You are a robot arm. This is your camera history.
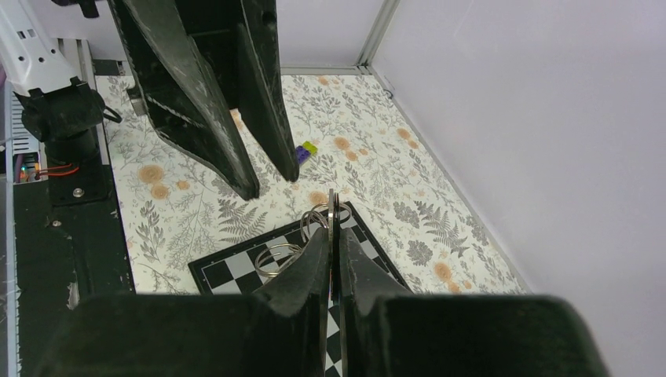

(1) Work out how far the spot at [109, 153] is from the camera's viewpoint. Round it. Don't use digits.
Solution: Fifty-eight centimetres.
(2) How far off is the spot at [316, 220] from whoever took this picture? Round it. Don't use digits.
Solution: Sixty-two centimetres.
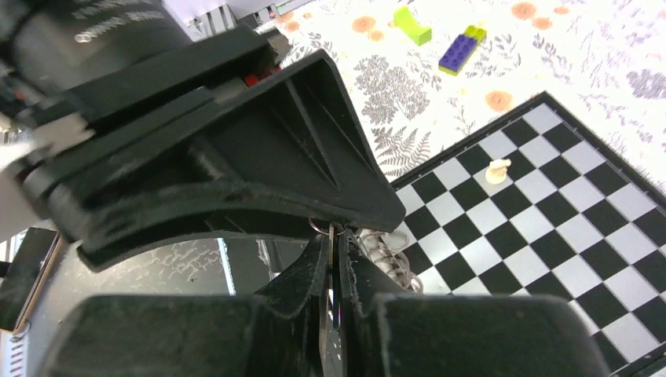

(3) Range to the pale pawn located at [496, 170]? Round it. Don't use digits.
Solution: Forty-one centimetres.
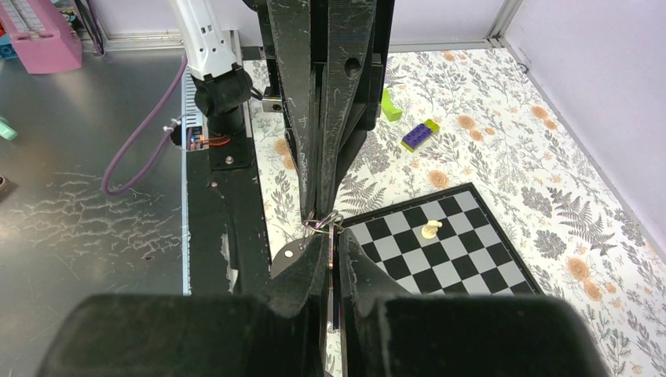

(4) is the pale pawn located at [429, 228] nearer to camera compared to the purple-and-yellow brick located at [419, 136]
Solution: Yes.
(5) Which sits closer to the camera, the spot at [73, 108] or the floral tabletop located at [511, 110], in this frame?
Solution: The spot at [73, 108].
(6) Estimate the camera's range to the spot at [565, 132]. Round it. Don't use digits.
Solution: Seventy-seven centimetres.
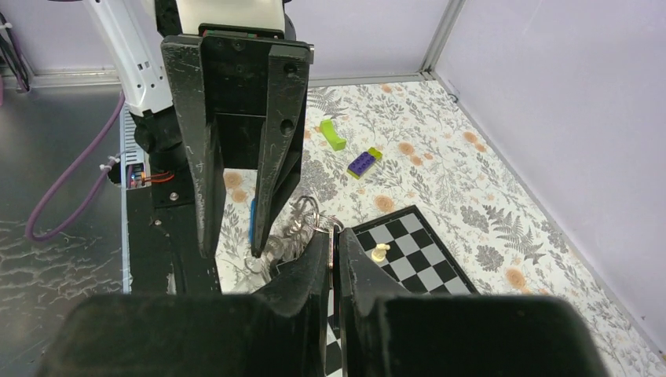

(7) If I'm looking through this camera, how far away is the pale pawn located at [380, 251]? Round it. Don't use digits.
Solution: Fifty-eight centimetres.
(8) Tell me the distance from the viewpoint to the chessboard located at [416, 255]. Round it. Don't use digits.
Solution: Sixty centimetres.
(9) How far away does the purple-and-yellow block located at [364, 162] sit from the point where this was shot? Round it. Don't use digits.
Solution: Seventy-two centimetres.
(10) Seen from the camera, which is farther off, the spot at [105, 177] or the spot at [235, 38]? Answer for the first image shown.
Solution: The spot at [105, 177].
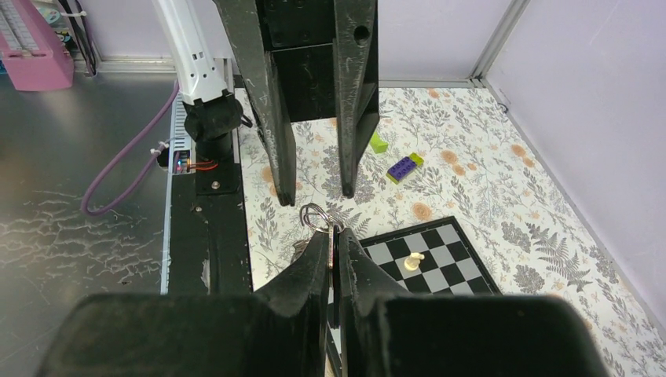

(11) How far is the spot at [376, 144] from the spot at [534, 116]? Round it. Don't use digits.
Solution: Forty-five centimetres.
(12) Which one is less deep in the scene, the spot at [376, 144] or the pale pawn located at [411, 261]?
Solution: The pale pawn located at [411, 261].
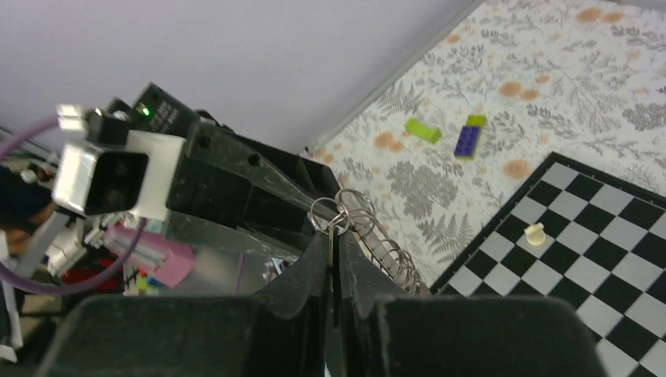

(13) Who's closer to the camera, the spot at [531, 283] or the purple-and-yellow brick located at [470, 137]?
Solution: The spot at [531, 283].
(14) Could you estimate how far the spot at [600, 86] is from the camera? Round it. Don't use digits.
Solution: Fifty-six centimetres.
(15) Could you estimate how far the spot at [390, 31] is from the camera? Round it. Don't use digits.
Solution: Eighty-five centimetres.
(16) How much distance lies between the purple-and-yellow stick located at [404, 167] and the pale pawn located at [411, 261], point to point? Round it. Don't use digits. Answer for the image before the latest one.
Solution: Twenty-two centimetres.
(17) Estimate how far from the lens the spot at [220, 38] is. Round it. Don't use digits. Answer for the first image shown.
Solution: Eighteen centimetres.
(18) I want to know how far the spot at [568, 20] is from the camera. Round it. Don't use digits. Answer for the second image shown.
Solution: Fifty-two centimetres.
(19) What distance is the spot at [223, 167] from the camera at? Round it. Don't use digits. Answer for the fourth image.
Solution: Twenty-three centimetres.
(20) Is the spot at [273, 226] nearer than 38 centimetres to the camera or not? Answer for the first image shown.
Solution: No.
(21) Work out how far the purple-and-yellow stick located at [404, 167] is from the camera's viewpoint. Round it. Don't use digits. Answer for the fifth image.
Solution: Seventy-one centimetres.
